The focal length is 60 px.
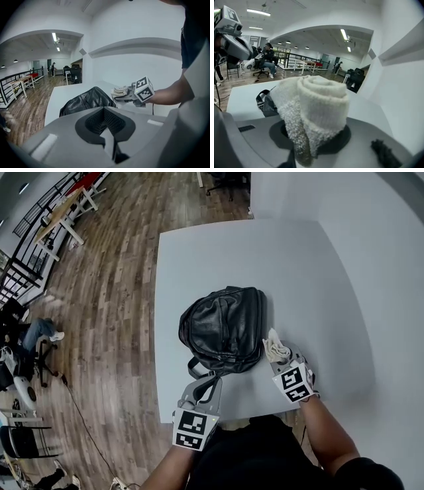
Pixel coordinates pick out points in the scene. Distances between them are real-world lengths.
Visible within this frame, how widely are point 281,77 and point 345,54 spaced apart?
19.095 feet

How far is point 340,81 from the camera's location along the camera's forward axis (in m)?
4.132

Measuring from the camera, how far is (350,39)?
2776 mm

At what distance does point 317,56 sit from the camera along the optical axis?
5.194m

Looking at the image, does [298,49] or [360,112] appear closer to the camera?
[360,112]

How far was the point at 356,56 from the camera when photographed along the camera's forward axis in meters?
4.819

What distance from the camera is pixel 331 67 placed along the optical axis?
5433mm

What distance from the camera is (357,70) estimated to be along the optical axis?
176.1cm

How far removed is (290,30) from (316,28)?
1630 mm

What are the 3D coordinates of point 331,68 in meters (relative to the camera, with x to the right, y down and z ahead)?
(1.168, -1.492, 5.464)

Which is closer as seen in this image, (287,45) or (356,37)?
(356,37)

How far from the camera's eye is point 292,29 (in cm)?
206.4

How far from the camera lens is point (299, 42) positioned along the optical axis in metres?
4.710

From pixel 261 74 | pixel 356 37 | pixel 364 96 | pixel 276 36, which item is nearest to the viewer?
pixel 364 96

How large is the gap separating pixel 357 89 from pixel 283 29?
520.5cm

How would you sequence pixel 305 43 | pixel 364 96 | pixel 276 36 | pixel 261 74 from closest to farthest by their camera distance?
pixel 364 96, pixel 261 74, pixel 276 36, pixel 305 43

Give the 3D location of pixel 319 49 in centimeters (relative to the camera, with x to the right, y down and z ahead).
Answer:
(13.3, -323.9, 508.6)

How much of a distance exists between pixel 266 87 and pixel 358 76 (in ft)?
7.329

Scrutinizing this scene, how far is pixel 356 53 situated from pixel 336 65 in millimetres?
2170

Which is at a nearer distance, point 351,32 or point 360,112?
point 360,112

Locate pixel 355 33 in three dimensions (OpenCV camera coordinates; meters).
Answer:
(2.173, -2.827, 2.501)

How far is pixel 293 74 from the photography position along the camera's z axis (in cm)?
290.3

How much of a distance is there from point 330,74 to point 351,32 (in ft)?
11.703
